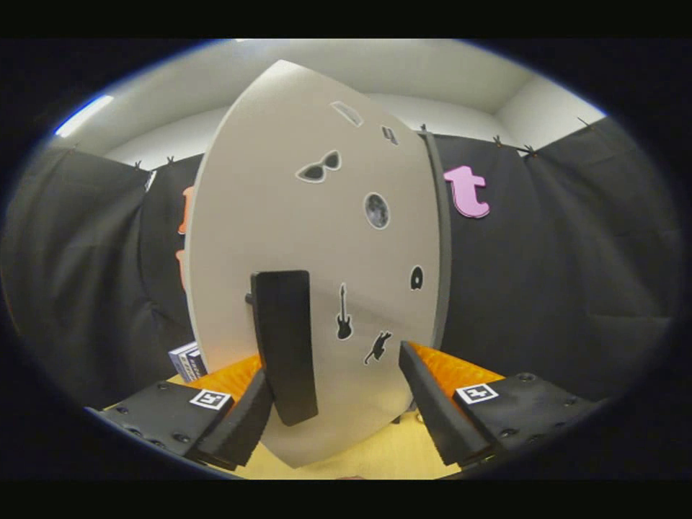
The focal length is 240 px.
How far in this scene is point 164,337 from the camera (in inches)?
34.08

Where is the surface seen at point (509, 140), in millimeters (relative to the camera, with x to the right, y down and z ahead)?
(1368, -1152, 1360)

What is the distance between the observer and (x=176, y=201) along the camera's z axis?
88.6 centimetres

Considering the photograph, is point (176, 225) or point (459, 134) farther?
point (459, 134)

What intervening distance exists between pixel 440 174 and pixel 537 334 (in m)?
0.950

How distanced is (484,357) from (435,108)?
6.166ft

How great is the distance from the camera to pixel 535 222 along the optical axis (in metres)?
0.780

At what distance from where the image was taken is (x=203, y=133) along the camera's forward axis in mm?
1271

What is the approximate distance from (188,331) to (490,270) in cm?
132.7

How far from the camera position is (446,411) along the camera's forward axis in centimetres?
7.1

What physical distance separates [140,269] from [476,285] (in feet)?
5.088

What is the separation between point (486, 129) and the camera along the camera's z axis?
1.356m

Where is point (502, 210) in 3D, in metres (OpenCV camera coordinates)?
(0.648, -0.238, 0.805)

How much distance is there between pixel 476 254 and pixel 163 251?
1.359m

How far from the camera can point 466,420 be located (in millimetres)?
61

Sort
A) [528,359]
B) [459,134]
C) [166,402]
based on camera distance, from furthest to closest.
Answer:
[459,134] → [528,359] → [166,402]

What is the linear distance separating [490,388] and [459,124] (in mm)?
1944

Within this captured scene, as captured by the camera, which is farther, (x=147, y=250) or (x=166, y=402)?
(x=147, y=250)

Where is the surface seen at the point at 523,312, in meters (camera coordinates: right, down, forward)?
(0.746, 0.243, 0.759)

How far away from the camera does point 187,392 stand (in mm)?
69

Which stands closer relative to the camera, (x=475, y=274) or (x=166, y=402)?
(x=166, y=402)

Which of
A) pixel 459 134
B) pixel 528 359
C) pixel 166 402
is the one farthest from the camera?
pixel 459 134

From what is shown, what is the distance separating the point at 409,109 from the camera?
1340 mm
